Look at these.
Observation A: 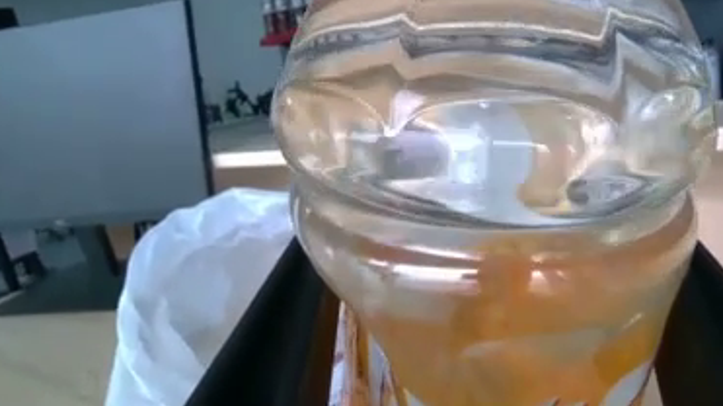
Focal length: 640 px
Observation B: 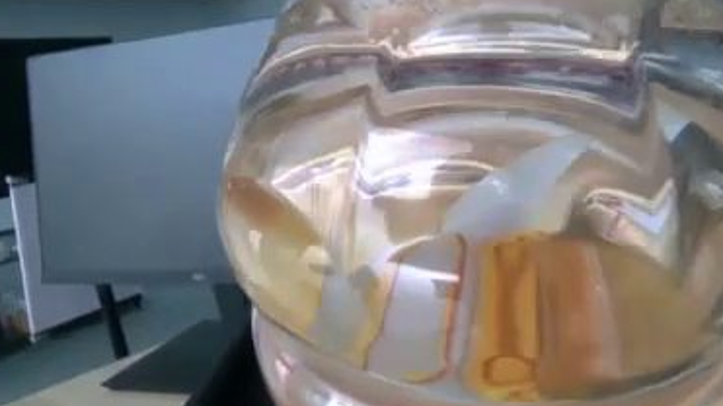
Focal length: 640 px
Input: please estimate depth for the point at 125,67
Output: 0.86 m
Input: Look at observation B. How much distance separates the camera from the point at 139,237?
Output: 0.87 m
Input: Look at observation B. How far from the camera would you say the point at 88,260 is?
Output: 0.92 m
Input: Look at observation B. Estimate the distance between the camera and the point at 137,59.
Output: 0.84 m
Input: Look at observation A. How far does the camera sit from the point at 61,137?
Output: 1.03 m
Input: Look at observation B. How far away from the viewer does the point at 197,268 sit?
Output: 0.82 m
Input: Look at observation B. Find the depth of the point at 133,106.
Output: 0.86 m
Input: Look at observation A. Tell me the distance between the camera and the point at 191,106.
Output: 0.90 m
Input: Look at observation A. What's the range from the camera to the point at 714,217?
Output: 0.59 m
